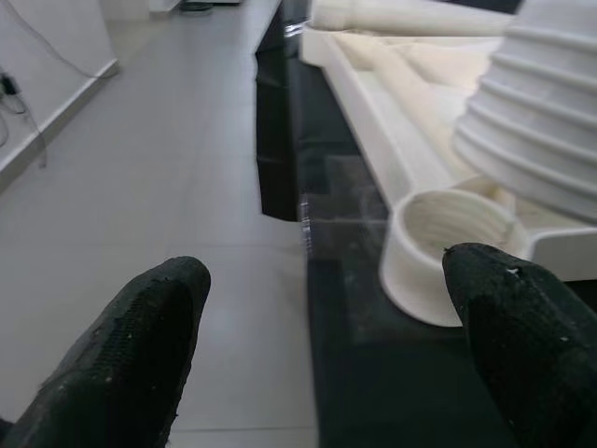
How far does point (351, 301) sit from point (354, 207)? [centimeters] 6.7
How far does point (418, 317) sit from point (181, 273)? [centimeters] 10.7
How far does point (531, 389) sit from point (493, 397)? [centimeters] 1.1
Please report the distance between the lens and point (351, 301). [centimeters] 17.5
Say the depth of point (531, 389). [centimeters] 6.5
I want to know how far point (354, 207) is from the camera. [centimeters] 22.4
